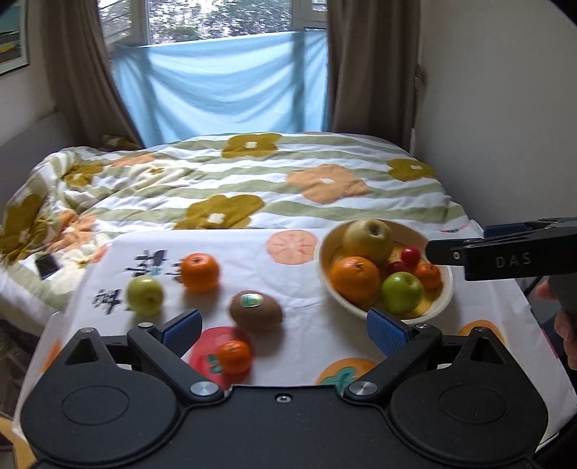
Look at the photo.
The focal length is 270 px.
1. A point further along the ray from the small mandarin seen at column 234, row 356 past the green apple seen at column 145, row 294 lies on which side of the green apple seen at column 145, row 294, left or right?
left
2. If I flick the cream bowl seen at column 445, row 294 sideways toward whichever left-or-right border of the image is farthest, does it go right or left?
left
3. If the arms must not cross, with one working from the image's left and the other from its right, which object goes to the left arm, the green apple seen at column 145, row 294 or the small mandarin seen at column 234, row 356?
the green apple
